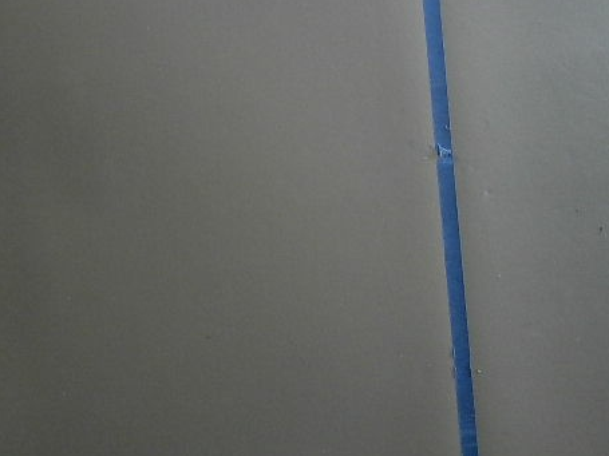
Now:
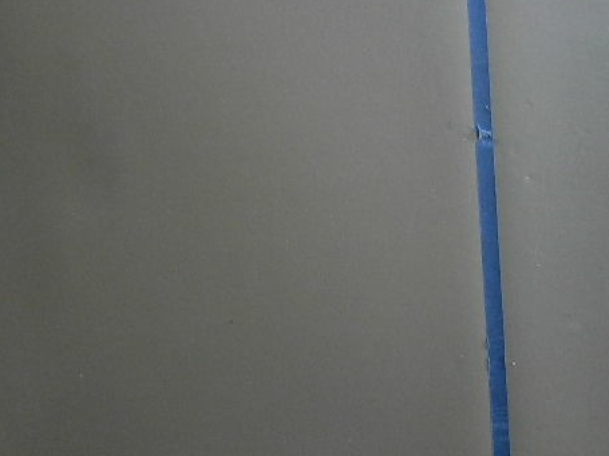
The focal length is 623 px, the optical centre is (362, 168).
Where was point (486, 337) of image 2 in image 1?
[452, 346]
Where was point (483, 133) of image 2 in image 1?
[444, 151]
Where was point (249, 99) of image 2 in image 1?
[222, 124]
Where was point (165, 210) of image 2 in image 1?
[143, 231]
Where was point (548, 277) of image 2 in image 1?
[509, 287]
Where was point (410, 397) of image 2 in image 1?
[380, 406]
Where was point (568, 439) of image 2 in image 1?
[533, 444]
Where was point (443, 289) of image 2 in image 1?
[410, 301]
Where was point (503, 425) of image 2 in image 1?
[471, 432]
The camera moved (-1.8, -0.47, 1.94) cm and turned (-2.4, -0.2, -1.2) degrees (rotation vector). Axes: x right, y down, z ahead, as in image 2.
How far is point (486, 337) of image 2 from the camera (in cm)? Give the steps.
In image 1: (452, 346)
Lens distortion: small
Without the rotation = (452, 346) rotated by (2.4, 0.2, 1.2) degrees = (450, 320)
Shift in x = 450 - 486 = -36 px
Pixels from centre = 450 - 362 = 88 px
Depth = (focal length * move right - pixels from centre * move ahead) / shift = (623 * (-1.8) - 88 * 1.94) / (-36) = (-1121.4 - 170.72) / (-36) = -1292.12 / (-36) = 35.9 cm
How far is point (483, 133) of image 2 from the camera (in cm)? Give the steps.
In image 1: (444, 151)
Lens distortion: small
Without the rotation = (444, 151) rotated by (2.4, 0.2, 1.2) degrees = (447, 127)
Shift in x = 447 - 483 = -36 px
Pixels from centre = 447 - 362 = 85 px
Depth = (focal length * move right - pixels from centre * move ahead) / shift = (623 * (-1.8) - 85 * 1.94) / (-36) = (-1121.4 - 164.9) / (-36) = -1286.3 / (-36) = 35.7 cm
